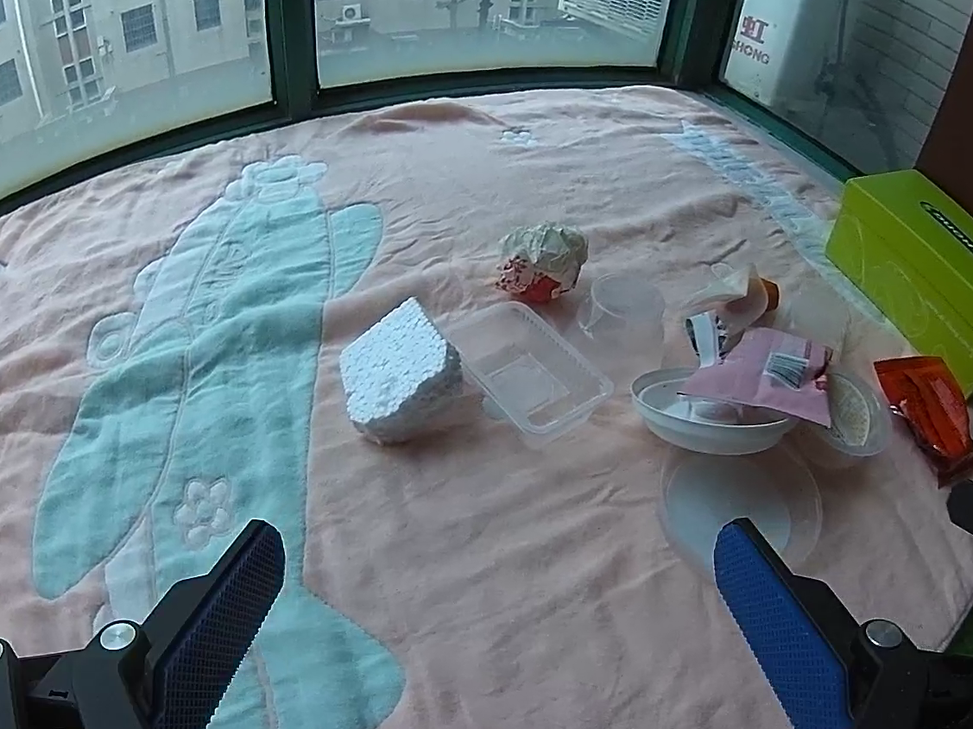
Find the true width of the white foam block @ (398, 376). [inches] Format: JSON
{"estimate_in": 2.5}
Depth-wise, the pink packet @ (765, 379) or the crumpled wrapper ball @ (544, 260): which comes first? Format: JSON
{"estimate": "pink packet"}
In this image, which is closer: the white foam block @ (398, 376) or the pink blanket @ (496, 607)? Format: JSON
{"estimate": "pink blanket"}
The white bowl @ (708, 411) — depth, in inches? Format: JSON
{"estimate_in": 9.5}
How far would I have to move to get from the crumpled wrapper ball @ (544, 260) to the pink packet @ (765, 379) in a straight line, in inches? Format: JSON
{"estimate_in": 5.7}
